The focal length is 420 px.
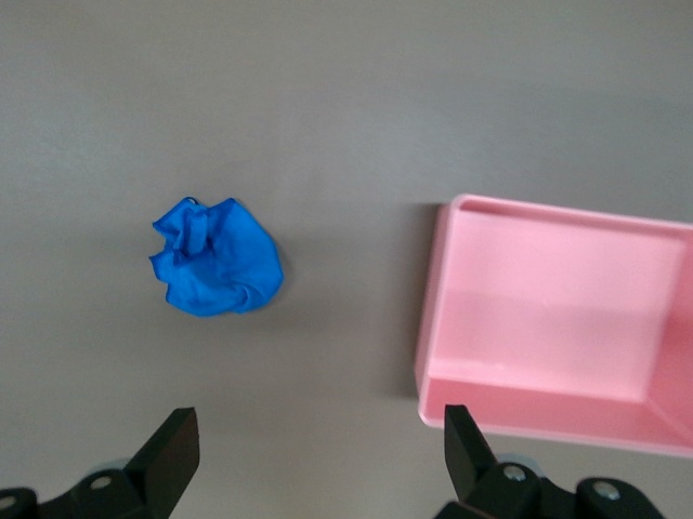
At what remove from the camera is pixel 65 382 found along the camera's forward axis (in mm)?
539

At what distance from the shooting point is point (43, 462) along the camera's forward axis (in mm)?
558

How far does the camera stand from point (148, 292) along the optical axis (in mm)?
520

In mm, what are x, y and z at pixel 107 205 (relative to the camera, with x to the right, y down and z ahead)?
(-291, -67, 502)

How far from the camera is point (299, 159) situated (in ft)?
1.611

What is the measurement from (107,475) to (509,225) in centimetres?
47.8

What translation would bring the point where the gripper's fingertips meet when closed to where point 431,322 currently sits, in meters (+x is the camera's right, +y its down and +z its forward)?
(0.100, 0.007, 0.291)

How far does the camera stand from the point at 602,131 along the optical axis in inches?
18.99

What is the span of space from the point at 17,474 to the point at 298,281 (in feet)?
1.530

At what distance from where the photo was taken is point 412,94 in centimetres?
47.7

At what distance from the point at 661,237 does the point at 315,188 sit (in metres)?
0.418

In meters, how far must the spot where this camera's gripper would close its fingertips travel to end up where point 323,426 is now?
0.415

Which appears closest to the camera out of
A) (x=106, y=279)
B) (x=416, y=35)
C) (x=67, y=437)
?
(x=416, y=35)

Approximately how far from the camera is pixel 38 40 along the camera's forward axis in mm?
471

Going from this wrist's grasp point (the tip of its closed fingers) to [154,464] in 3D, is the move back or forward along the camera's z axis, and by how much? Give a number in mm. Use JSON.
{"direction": "back", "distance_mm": 48}

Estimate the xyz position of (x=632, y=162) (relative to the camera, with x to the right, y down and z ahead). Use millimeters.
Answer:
(334, -116, 488)

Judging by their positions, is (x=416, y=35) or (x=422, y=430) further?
(x=422, y=430)

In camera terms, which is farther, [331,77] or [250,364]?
[250,364]

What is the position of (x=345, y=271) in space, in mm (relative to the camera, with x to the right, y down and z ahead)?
(-4, 13, 513)

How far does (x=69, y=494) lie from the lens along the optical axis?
0.101 meters

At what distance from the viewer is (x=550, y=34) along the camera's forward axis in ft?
1.528

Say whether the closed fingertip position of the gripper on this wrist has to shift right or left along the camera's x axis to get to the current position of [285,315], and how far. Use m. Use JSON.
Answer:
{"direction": "left", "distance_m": 0.069}

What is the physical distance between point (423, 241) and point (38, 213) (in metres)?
0.468

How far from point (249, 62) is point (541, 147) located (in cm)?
35.1

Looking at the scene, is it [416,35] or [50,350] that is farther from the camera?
[50,350]

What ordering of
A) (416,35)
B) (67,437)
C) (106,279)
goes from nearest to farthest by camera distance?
(416,35), (106,279), (67,437)

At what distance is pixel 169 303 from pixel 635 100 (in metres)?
0.596
